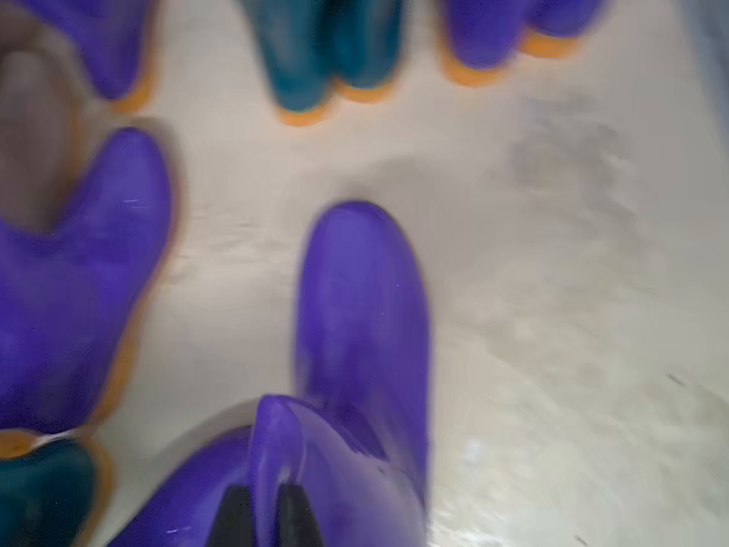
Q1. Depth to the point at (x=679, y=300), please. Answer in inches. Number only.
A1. 14.8

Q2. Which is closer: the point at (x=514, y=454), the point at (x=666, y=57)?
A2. point at (x=514, y=454)

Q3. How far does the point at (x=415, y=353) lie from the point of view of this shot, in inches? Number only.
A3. 12.0

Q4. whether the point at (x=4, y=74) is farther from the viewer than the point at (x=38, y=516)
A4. Yes.

